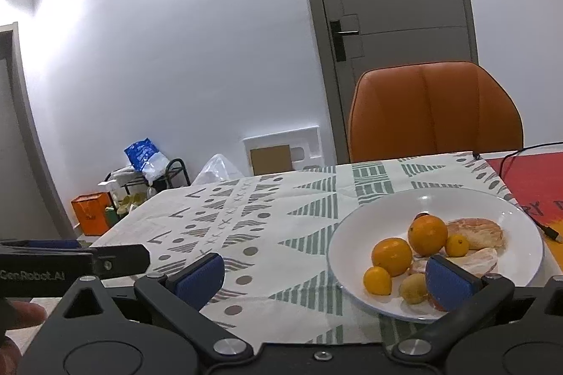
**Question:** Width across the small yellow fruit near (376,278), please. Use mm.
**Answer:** 25 millimetres

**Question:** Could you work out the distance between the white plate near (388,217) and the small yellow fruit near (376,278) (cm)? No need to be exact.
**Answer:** 11 centimetres

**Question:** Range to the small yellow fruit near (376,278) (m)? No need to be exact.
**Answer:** 0.26 metres

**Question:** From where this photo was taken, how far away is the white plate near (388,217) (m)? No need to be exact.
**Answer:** 0.35 metres

